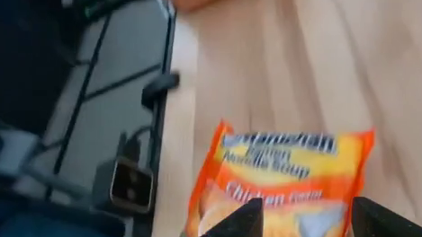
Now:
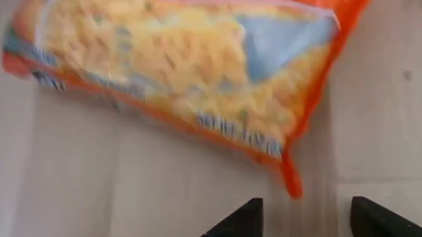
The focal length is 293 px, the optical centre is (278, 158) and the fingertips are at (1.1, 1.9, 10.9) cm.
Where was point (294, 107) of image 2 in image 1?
out of view
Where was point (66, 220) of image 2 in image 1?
out of view
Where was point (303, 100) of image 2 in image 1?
out of view
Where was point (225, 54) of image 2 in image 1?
[290, 236]
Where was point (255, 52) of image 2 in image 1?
[305, 233]
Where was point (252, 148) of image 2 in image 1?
out of view
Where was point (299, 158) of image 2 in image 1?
out of view
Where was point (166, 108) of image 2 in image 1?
out of view
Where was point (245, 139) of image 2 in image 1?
out of view
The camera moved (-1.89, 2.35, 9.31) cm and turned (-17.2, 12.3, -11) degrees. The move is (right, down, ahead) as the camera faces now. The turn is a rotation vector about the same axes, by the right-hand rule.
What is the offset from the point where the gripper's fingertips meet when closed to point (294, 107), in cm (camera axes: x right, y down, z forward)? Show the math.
Match in image 1: out of view, so can't triangulate
Depth by eye ≈ 9.3 cm
Right of the camera = (x - centre x) × depth / focal length = (294 - 278) × 9.3 / 293 = 0.5 cm
Down from the camera = (y - centre y) × depth / focal length = (107 - 158) × 9.3 / 293 = -1.6 cm
From the fingertips = (right, down, depth) - fingertips = (0.5, -1.6, 9.3) - (1.1, 1.9, 10.9) = (-0.6, -3.5, -1.6) cm
If I closed now, would that point be between the fingertips? no
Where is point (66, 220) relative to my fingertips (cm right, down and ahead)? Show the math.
Match in image 1: out of view, so can't triangulate
Depth by eye ≈ 11.9 cm
Right of the camera = (x - centre x) × depth / focal length = (66 - 278) × 11.9 / 293 = -8.6 cm
Down from the camera = (y - centre y) × depth / focal length = (220 - 158) × 11.9 / 293 = 2.5 cm
From the fingertips = (right, down, depth) - fingertips = (-8.6, 2.5, 11.9) - (1.1, 1.9, 10.9) = (-9.7, 0.6, 1.0) cm
If I closed now, would that point be between the fingertips? no
